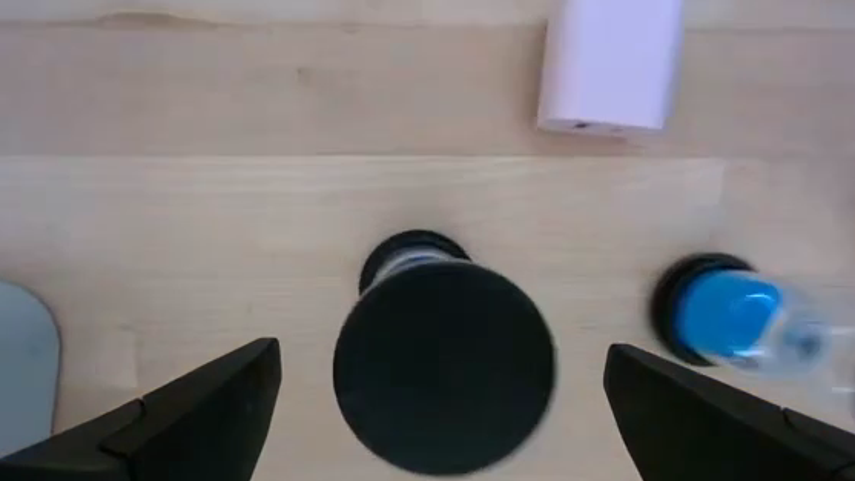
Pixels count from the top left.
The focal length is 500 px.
Once the picture is rotated 180 degrees, which would have the larger top-origin y pixel value, the black round cap at (x=442, y=377) or the white plug block at (x=616, y=31)? the white plug block
If the white plug block at (x=616, y=31) started tipping sideways toward the black round cap at (x=442, y=377), which side of the white plug block at (x=616, y=31), right or left as the camera sees it, would need a brace? left
Pulled directly away from the camera, would the white plug block at (x=616, y=31) lead the way ahead of the black round cap at (x=442, y=377)? yes
If the arm drove the camera straight at either of the black round cap at (x=442, y=377) or the white plug block at (x=616, y=31) at the same speed, which would leave more time to stop before impact? the white plug block
In the camera's view, shifting the gripper which way, left or right, would widen the sideways gap to the white plug block at (x=616, y=31)? left
